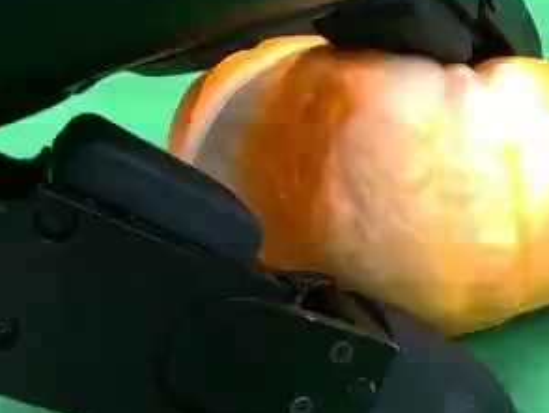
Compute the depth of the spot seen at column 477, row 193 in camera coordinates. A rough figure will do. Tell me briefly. 12 centimeters, roughly.
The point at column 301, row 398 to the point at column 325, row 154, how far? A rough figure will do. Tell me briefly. Roughly 4 centimeters in a straight line.
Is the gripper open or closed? Open, with its fingers apart
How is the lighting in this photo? Uneven, with overexposed bright spots on the right
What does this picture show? A black gripper has its fingers on either side of a rounded, shiny orange and whitish object, with a plain green background behind.
